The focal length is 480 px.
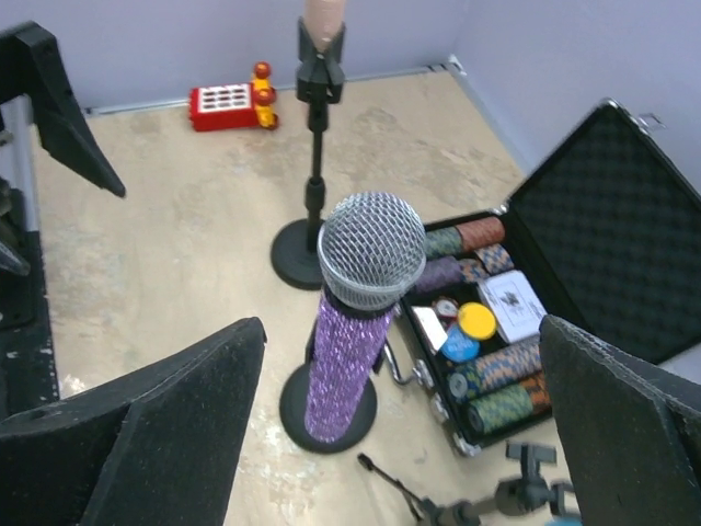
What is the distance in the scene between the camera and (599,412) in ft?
0.315

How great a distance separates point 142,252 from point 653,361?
2.107ft

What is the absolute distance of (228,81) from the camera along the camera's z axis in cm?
84.3

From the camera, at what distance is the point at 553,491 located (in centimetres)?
24.2

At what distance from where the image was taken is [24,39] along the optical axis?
33.7cm

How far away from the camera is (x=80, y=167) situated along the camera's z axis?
0.395 meters

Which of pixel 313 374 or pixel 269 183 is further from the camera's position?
pixel 269 183

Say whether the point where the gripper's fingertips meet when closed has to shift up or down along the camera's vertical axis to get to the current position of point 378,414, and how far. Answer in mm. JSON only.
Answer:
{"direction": "down", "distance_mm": 147}

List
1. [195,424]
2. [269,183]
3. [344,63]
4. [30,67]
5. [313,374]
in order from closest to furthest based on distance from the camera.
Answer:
[195,424], [313,374], [30,67], [269,183], [344,63]

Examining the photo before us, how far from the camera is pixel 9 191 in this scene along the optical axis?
53.4cm

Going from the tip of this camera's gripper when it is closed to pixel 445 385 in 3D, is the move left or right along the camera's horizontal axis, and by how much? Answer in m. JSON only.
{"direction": "right", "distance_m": 0.094}

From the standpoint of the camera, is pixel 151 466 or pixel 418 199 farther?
pixel 418 199

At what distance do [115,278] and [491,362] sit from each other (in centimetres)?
46.6

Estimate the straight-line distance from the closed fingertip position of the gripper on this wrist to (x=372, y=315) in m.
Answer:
0.092

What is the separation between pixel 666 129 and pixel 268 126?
568 mm

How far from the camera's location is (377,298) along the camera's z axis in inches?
8.68

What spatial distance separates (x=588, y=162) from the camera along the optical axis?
1.906 feet

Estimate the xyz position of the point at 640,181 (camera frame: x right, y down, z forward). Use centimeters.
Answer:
(34.4, -9.7, 52.8)

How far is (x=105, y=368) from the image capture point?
0.552 metres

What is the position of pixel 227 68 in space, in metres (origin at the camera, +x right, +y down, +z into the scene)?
(-0.202, -0.324, 0.821)

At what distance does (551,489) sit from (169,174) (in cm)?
64.0

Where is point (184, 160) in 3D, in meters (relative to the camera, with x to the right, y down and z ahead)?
(-0.240, -0.150, 0.727)

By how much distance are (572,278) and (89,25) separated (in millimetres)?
746

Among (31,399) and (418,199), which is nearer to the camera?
(31,399)

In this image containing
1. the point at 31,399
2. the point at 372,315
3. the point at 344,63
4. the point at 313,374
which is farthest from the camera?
the point at 344,63

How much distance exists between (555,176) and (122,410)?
0.641m

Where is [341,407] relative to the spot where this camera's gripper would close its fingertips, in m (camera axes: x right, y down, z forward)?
(-0.021, 0.072, 0.184)
